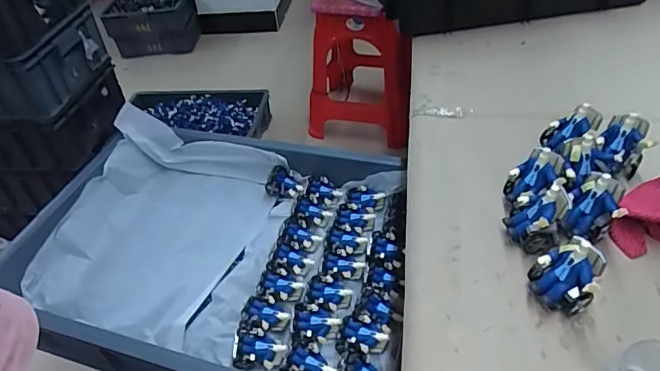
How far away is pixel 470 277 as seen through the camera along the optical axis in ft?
1.480

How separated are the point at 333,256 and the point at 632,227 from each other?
0.371 m

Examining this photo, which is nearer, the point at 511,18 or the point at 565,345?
the point at 565,345

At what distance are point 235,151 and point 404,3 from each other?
1.246 ft

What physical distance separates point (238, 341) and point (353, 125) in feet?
4.441

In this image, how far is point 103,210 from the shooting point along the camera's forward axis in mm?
833

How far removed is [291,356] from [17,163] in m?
1.247

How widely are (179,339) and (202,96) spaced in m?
1.638

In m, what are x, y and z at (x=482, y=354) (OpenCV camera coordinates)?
(0.125, 0.140, 0.392)

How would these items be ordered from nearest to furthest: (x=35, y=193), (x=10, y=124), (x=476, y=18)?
(x=476, y=18) < (x=10, y=124) < (x=35, y=193)

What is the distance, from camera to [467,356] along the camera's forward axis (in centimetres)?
39.3

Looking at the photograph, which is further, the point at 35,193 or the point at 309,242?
the point at 35,193

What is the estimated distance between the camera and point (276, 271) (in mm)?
671

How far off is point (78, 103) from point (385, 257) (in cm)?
110.0

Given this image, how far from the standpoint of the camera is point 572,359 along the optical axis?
0.384 m

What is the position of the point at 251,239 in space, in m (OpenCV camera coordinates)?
(-0.120, 0.082, 0.708)

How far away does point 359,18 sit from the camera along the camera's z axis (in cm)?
167.6

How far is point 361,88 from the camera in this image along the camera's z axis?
93.09 inches

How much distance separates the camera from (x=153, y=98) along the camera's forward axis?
2218 millimetres

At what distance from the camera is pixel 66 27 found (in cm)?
135.2

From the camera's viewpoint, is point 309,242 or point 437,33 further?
point 437,33

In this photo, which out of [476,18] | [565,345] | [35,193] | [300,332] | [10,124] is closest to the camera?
[565,345]

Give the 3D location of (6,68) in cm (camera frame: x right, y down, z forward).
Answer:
(-83.4, -30.0, 117.8)
